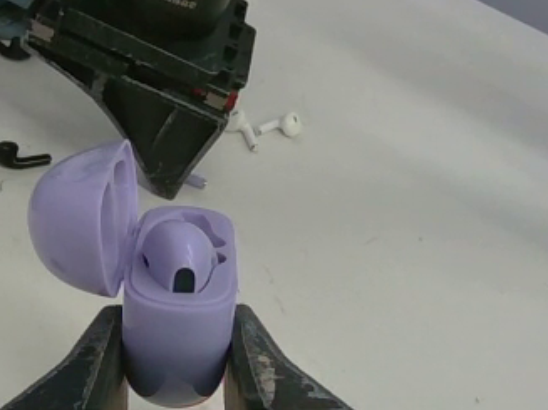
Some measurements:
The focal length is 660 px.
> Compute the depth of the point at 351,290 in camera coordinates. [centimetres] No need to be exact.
36 cm.
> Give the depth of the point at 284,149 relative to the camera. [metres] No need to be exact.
0.42 m.
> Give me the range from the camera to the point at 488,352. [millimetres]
359 mm.
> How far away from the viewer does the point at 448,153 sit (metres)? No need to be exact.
0.48 m.
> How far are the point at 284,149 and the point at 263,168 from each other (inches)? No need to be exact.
1 in.
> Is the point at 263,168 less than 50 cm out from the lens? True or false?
True.
